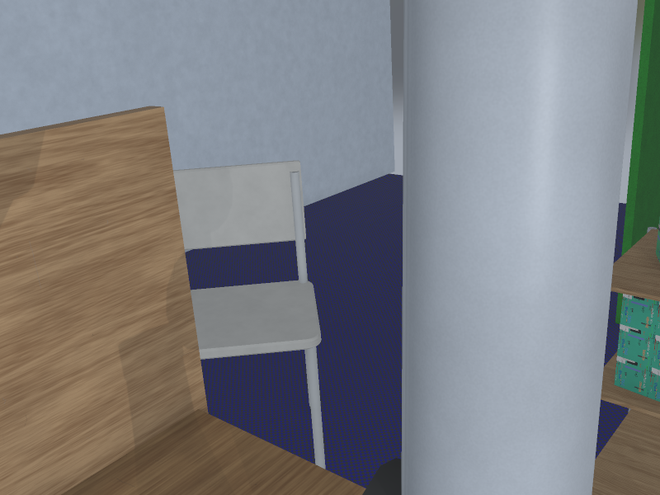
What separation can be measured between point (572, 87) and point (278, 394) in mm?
2324

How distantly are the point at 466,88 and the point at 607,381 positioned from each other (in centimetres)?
100.5

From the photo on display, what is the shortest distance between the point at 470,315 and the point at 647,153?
8.768 ft

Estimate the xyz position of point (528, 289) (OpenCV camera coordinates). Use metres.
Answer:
(0.051, 0.011, 0.174)

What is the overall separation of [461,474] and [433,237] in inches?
2.73

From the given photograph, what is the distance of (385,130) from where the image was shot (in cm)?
512.0

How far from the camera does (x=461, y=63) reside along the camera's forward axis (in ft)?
0.543

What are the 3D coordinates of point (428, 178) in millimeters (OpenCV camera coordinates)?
(26, -18, 181)

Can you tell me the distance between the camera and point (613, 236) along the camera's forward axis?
18.2cm

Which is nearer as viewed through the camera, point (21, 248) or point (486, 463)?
point (486, 463)

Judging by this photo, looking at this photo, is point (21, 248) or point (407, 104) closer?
point (407, 104)

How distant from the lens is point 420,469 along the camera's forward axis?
0.207 m

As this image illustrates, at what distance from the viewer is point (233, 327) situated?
6.207 feet

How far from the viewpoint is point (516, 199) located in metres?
0.168

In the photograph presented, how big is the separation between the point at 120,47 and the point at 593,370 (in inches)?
136.65

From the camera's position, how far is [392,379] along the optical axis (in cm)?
245.0

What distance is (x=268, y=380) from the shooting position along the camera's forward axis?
8.192 feet

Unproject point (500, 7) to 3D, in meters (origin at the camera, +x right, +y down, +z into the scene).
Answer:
(0.039, -0.055, 0.157)

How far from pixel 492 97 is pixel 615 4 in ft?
0.116

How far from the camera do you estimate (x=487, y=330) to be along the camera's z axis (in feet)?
0.588

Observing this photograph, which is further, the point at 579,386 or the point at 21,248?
the point at 21,248
